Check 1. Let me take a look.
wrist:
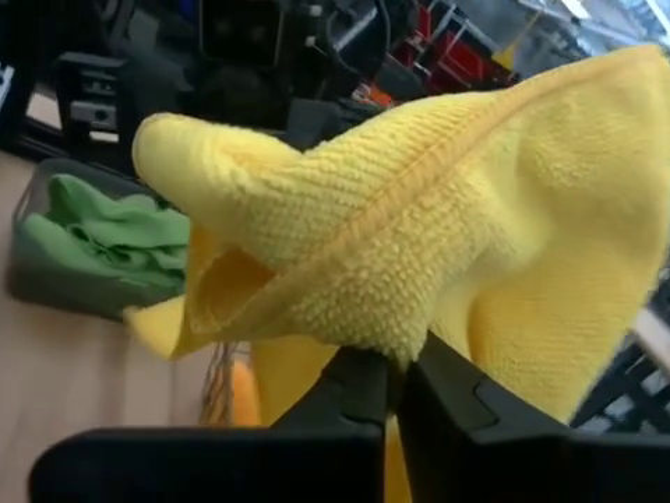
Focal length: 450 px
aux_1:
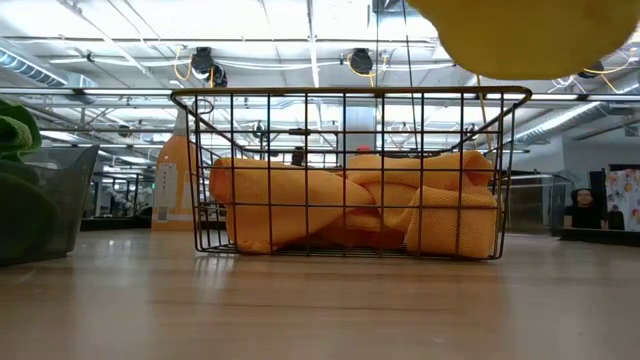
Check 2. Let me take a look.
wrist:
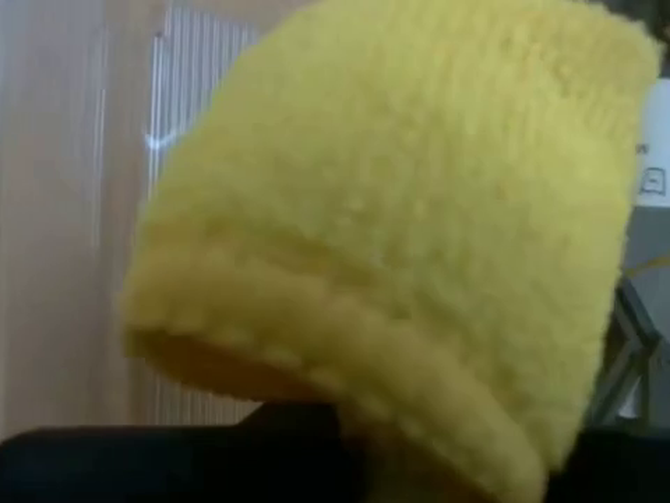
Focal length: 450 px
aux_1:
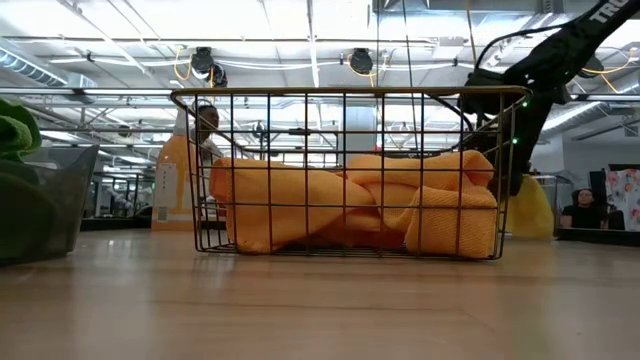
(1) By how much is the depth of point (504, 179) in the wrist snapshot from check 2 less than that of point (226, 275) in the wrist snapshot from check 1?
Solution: 1.7 inches
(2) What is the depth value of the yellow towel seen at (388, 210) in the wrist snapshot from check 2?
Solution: approx. 2.4 inches
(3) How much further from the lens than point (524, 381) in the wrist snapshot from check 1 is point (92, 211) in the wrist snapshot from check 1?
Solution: approx. 13.2 inches
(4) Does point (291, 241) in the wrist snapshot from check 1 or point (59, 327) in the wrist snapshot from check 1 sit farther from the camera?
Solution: point (59, 327) in the wrist snapshot from check 1
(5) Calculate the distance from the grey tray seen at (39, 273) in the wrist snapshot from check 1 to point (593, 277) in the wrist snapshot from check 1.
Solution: approx. 17.8 inches
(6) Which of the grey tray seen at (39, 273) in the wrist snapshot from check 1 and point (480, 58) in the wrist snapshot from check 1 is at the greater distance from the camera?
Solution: point (480, 58) in the wrist snapshot from check 1
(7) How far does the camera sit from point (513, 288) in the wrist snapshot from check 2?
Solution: approx. 2.4 inches
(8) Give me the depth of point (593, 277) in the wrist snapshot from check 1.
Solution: approx. 4.6 inches
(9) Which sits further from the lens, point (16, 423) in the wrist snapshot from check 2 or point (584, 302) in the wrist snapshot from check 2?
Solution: point (16, 423) in the wrist snapshot from check 2
